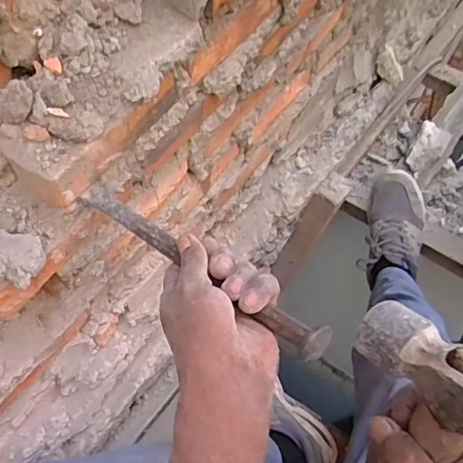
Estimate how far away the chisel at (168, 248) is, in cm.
40.2
